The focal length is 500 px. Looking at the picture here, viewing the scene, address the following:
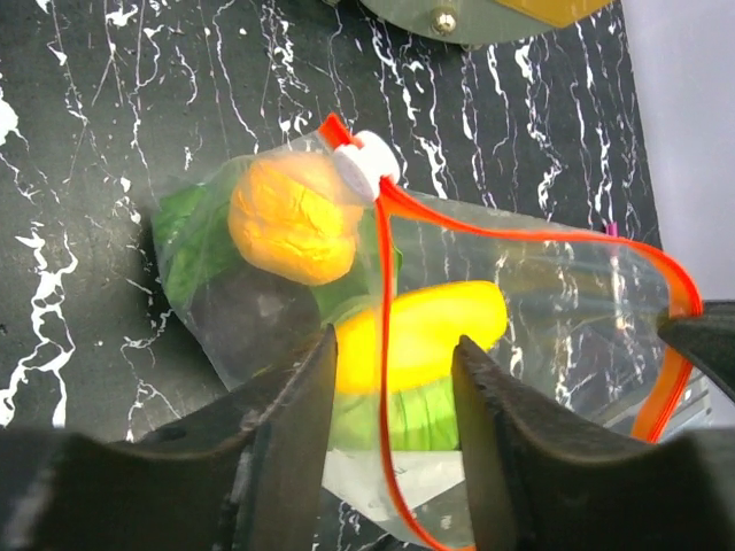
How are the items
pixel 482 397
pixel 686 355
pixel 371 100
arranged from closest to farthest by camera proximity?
pixel 482 397 < pixel 686 355 < pixel 371 100

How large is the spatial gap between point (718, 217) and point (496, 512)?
0.74 m

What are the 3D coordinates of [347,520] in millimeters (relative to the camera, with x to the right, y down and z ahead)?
(-15, 194, 390)

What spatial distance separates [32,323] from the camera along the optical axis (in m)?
0.30

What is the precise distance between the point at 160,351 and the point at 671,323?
0.29 m

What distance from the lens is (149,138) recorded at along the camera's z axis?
0.34 meters

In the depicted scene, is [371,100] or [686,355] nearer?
[686,355]

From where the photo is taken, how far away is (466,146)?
48.9cm

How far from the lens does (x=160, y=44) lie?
34.4cm

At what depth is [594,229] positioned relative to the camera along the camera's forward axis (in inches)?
23.40

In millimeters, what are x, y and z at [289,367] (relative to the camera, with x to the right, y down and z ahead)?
(-17, 21, 114)

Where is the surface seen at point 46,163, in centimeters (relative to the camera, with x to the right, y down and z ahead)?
(-19.0, -6.6, 30.5)

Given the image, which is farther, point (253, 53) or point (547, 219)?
point (547, 219)

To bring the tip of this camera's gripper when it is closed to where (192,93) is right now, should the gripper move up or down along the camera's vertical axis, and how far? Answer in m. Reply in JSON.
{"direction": "up", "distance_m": 0.147}

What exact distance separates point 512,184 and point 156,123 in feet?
1.14

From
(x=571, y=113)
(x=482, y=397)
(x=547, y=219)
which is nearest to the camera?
(x=482, y=397)

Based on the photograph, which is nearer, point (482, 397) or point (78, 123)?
point (482, 397)

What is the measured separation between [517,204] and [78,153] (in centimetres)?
39.6

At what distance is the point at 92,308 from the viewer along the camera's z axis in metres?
0.31

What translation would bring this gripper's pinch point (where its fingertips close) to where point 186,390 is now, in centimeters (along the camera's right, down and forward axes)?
(-12.7, 5.7, 18.8)

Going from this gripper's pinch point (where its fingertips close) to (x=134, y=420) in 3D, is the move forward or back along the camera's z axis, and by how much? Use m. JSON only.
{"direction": "forward", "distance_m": 0.170}

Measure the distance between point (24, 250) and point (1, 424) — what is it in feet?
0.32

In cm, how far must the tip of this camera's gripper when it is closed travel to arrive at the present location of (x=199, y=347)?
22.8

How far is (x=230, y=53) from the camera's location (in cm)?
36.9

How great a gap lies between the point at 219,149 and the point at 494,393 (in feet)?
1.03

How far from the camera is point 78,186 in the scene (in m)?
0.31

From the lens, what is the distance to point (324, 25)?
0.41 meters
